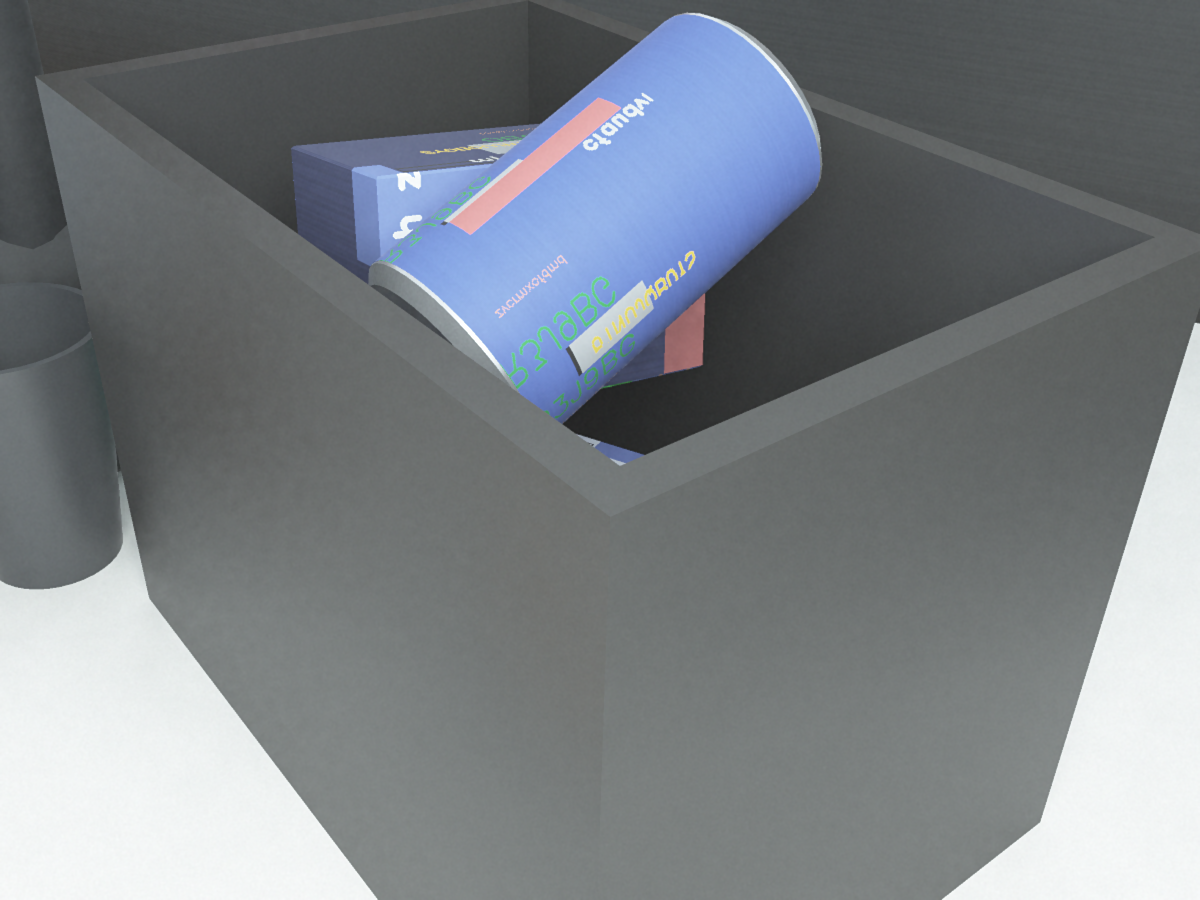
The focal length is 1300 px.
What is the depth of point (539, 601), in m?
0.26
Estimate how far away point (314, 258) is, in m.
0.31
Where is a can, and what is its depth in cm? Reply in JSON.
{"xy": [612, 213], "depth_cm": 33.4}
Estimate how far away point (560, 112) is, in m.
0.36
